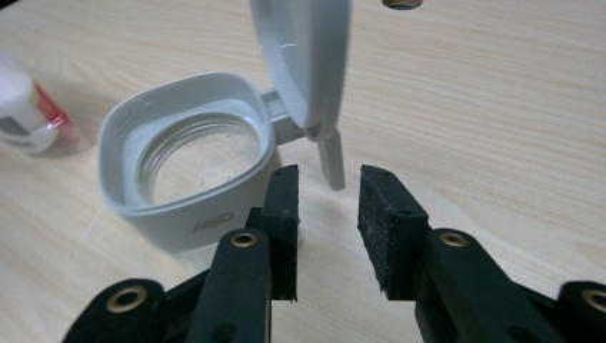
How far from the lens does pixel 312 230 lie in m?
0.215

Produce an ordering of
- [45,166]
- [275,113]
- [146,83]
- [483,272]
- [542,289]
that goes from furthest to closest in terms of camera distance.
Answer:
[146,83] > [45,166] > [542,289] > [275,113] > [483,272]

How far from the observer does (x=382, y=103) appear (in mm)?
282

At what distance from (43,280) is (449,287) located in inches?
10.25

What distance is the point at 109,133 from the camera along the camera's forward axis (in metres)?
0.145

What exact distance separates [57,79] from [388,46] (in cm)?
37.0

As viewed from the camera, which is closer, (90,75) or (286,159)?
(286,159)

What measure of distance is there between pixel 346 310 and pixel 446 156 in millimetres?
141

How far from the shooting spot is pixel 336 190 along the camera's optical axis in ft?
0.758

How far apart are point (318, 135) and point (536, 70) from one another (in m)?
0.285

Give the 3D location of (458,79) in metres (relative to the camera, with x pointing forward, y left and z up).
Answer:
(0.292, -0.147, 0.087)

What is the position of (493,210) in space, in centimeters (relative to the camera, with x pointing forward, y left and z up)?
(21.3, -13.2, -2.7)

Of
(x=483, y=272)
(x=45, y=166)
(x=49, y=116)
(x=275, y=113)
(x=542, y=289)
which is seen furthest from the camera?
(x=45, y=166)

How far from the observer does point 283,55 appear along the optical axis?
142mm

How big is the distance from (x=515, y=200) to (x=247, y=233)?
0.216 m

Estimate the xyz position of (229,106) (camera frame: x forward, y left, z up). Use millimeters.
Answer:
(164, 38, 34)

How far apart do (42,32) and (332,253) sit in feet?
1.607

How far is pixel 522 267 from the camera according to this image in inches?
7.45

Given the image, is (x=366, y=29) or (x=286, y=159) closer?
(x=286, y=159)

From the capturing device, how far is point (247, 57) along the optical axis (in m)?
0.341

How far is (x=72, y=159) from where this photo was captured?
0.274m

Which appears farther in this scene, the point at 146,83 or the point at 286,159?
the point at 146,83

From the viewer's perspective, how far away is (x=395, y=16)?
365 millimetres
